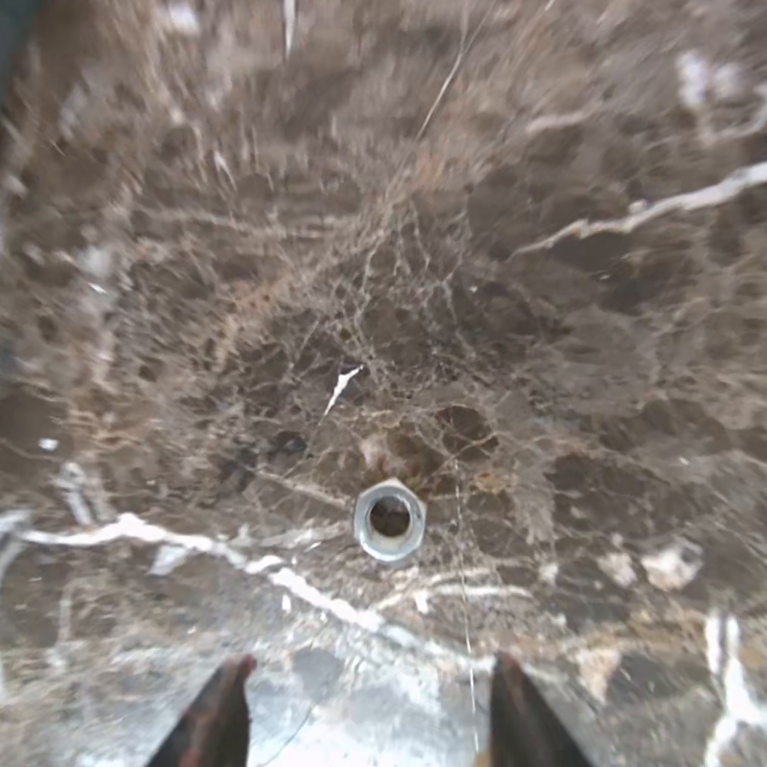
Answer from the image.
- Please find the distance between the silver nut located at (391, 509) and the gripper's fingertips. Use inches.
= 2.6
